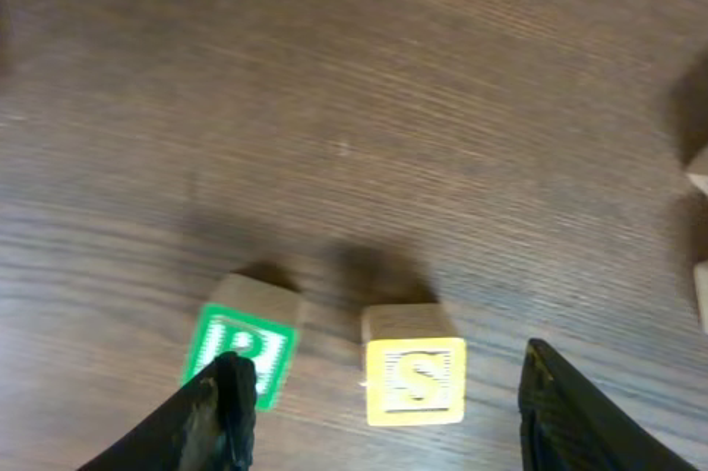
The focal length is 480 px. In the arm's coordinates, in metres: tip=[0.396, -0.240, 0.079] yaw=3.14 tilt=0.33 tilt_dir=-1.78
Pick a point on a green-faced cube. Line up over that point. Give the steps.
Green-faced cube: pixel (247, 319)
Where the gripper would land: (352, 268)
Gap right in the picture ≈ -0.033 m
Gap up in the picture ≈ -0.008 m
Picture right, in the arm's axes = (cos(yaw), sin(yaw)) = (cos(3.14), sin(3.14)) = (-1.000, 0.002)
Picture up, in the arm's axes = (-sin(yaw), cos(yaw)) = (-0.002, -1.000)
Move = gap right × picture right + gap up × picture up = -0.033 × (-1.000, 0.002) + (-0.008) × (-0.002, -1.000) = (0.033, 0.008) m
Goal = tip + move = (0.396, -0.240) + (0.033, 0.008) = (0.429, -0.232) m
Distance to move = √(0.033² + 0.008²) = 0.034 m
Lined up to begin with (within 0.02 m)? 0.034 ≥ 0.02, so no
